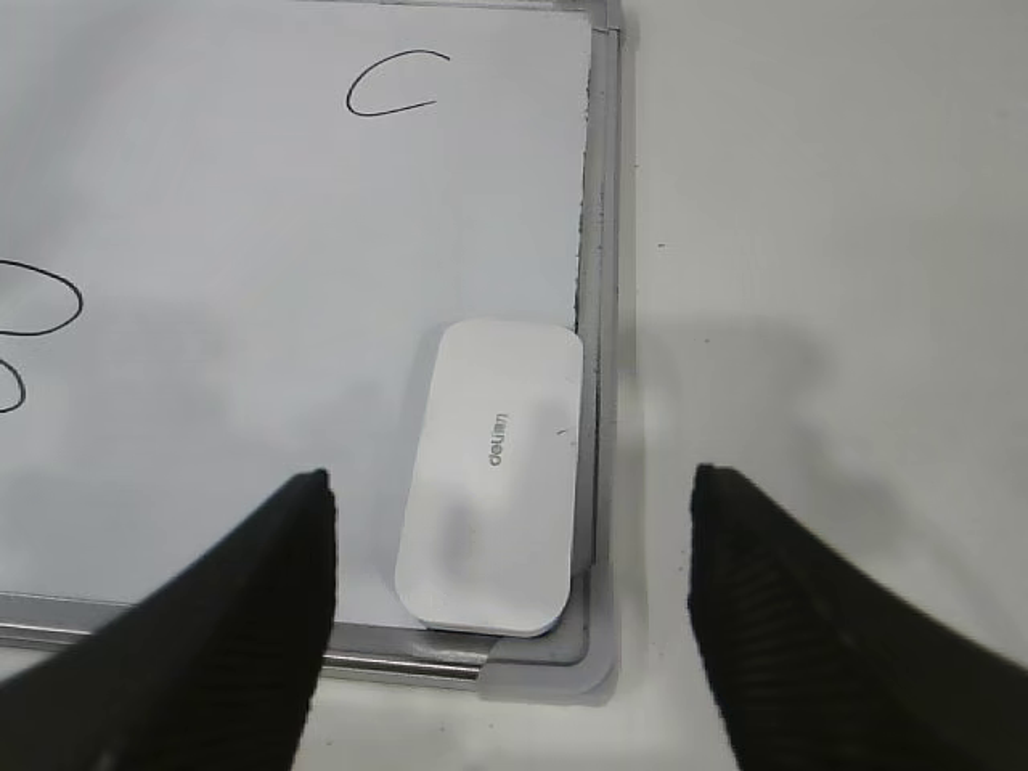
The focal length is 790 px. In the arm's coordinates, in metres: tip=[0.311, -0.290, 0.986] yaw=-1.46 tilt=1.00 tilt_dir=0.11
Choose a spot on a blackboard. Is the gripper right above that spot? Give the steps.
Blackboard: at (243, 240)
Where the gripper would land: (502, 719)
Offset right in the picture ≈ -0.133 m
Offset up in the picture ≈ 0.232 m
Picture right, in the arm's axes = (cos(yaw), sin(yaw)) = (cos(-1.46), sin(-1.46)) = (0.111, -0.994)
Picture up, in the arm's axes = (-sin(yaw), cos(yaw)) = (0.994, 0.111)
Move = offset right × picture right + offset up × picture up = -0.133 × (0.111, -0.994) + 0.232 × (0.994, 0.111) = (0.216, 0.158) m
New position = tip + move = (0.311, -0.290) + (0.216, 0.158) = (0.527, -0.132) m
Distance to move = √(0.216² + 0.158²) = 0.268 m
Lined up (within 0.02 m)? 0.268 ≥ 0.02, so no
